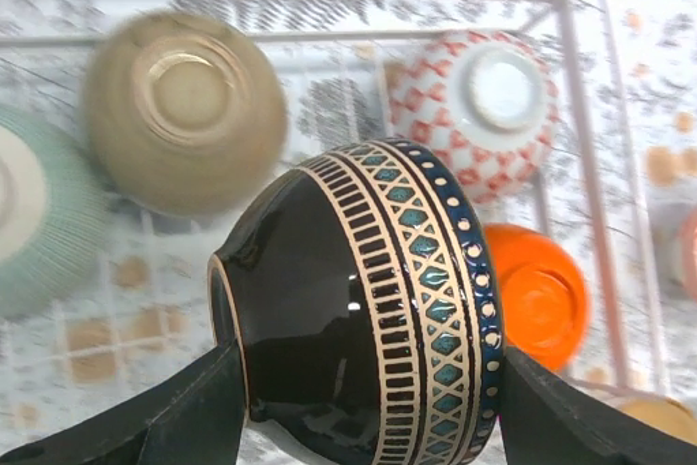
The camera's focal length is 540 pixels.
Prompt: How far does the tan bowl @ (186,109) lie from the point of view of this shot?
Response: Around 25.2 cm.

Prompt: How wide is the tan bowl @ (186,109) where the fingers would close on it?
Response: Around 10.2 cm.

